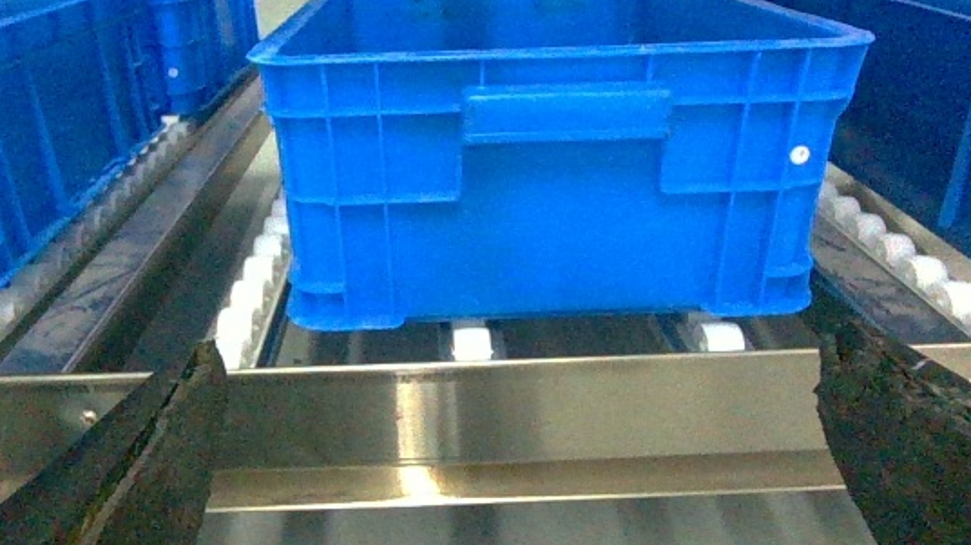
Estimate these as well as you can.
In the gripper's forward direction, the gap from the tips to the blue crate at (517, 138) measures 256 millimeters.
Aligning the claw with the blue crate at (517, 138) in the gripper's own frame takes 28 millimeters to the right and 68 millimeters down.
